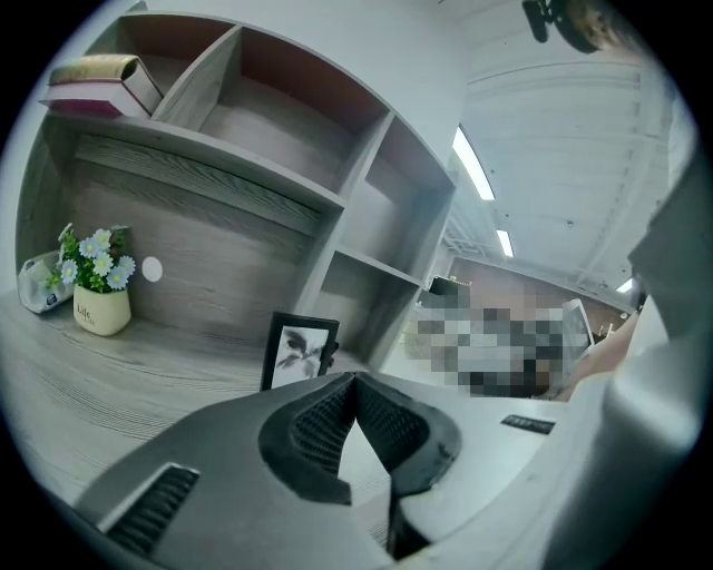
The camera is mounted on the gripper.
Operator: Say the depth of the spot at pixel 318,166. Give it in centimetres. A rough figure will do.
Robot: 32 cm
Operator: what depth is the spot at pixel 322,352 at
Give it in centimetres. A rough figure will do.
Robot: 28 cm
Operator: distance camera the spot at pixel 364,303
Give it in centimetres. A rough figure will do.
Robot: 50 cm
